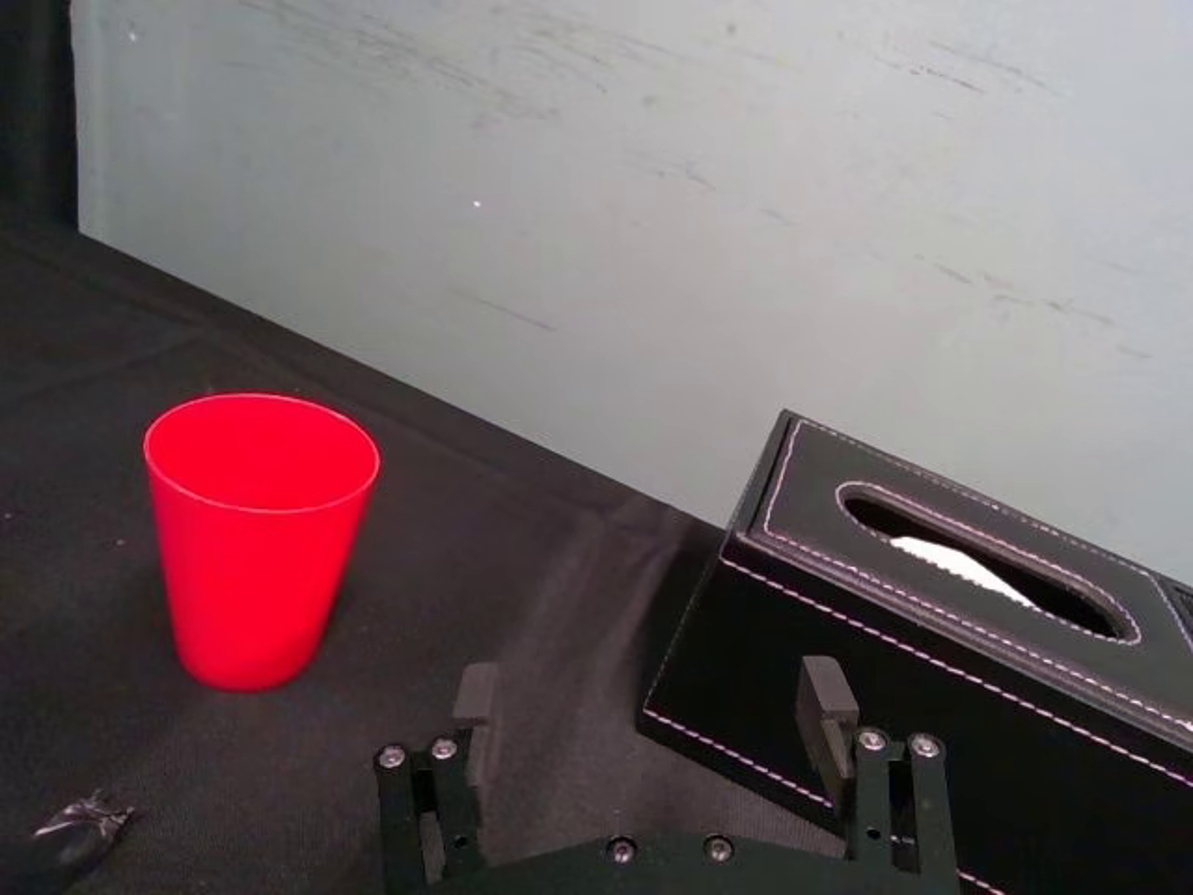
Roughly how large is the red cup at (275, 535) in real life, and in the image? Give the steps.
True size ≈ 9.3 cm
Edge pixels: (252, 393), (297, 671)
Apparent size = sqrt((297 - 252)^2 + (671 - 393)^2) = 282 px
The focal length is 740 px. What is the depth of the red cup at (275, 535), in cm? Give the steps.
Depth = focal length * true size / apparent size = 740 * 9.3 / 282 = 24.4 cm
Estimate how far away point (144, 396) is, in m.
0.355
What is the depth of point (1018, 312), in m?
0.588
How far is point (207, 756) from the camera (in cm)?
21.7
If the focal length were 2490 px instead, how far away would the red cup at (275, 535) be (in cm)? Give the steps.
Depth = focal length * true size / apparent size = 2490 * 9.3 / 282 = 82.1 cm
